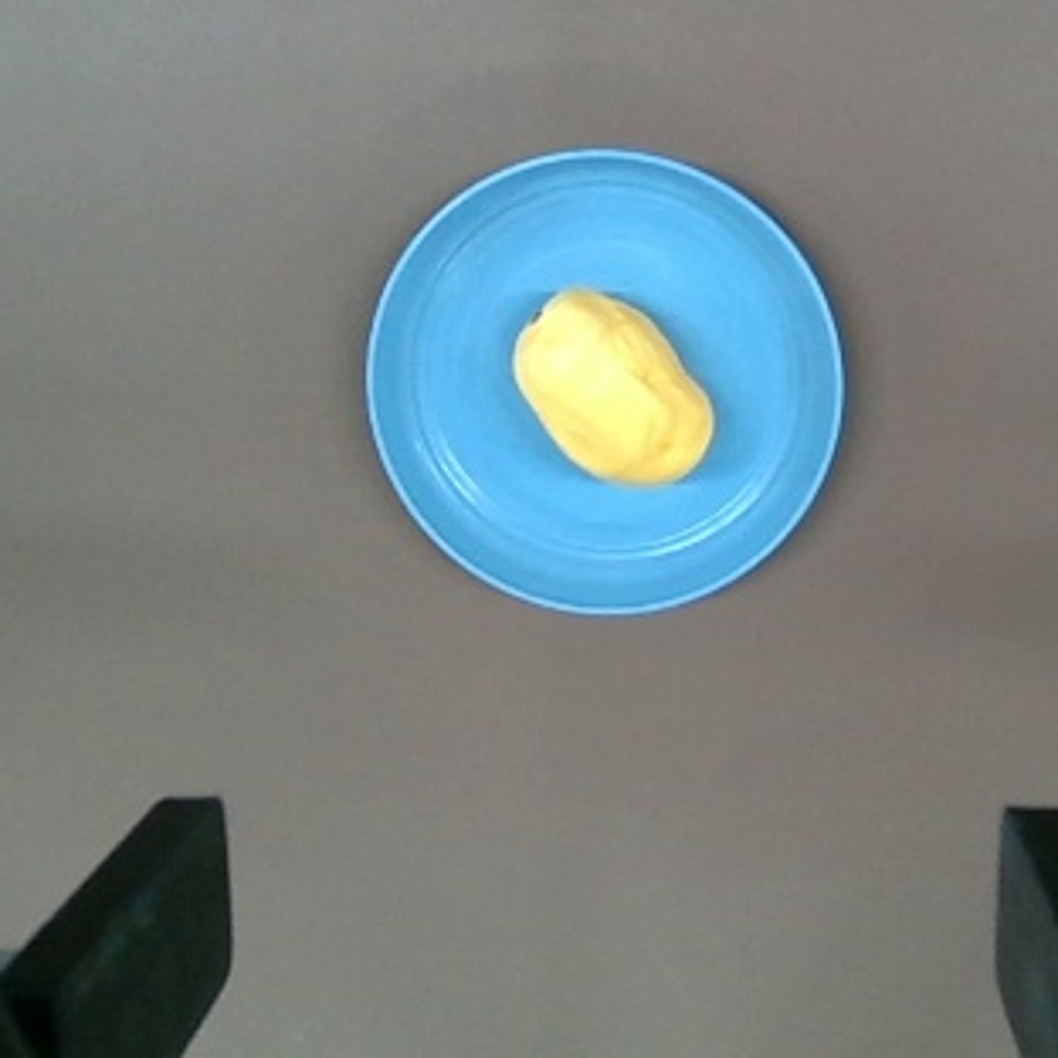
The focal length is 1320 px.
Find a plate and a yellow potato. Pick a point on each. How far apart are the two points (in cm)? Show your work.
Plate: pixel (649, 232), depth ≈ 55.1 cm
Yellow potato: pixel (595, 367), depth ≈ 51.4 cm
Gap across the image ≈ 6.0 cm
Depth gap = 55.1 − 51.4 = 3.7 cm
Distance = √(gap across the image² + depth gap²) = √(6.0² + 3.7²) = 7.0 cm
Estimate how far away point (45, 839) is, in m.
0.62
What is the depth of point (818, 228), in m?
0.56
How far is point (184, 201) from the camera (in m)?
0.56
